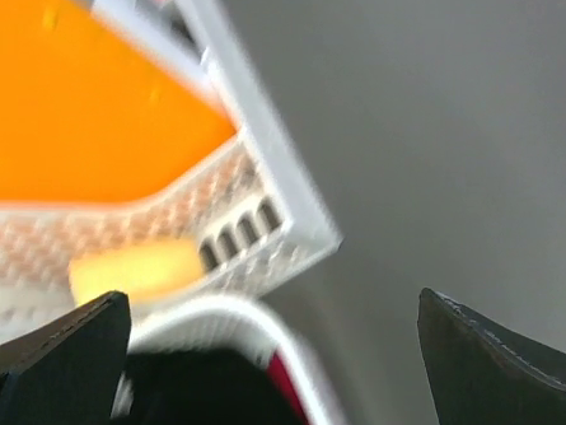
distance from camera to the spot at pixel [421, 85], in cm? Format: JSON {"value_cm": 39.9}
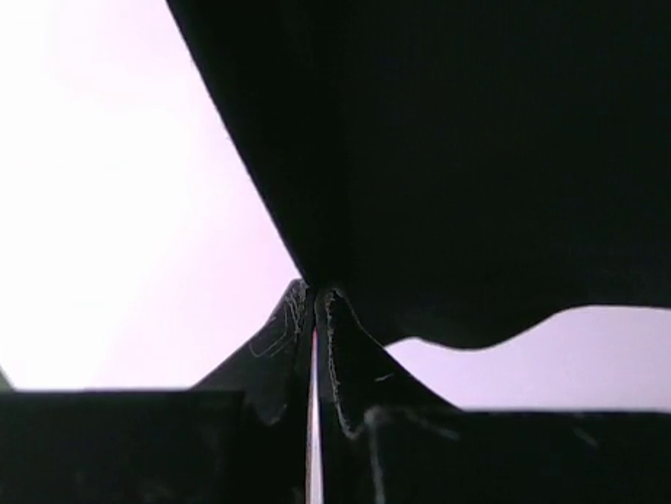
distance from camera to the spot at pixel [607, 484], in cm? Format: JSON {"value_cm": 3.2}
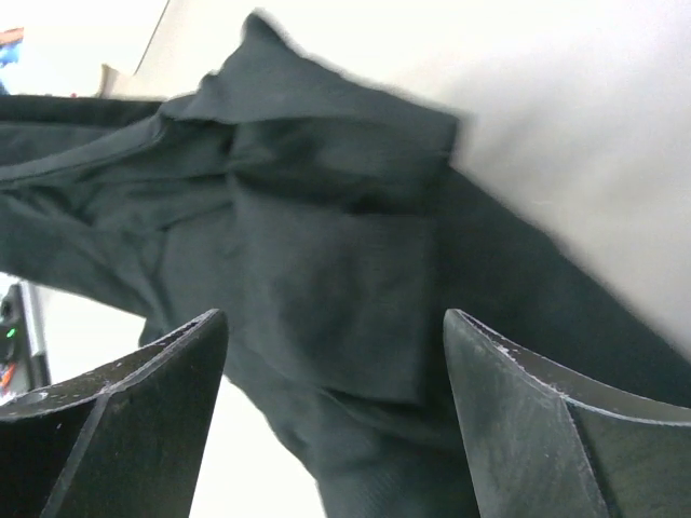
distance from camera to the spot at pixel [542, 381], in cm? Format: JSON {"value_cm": 8.7}
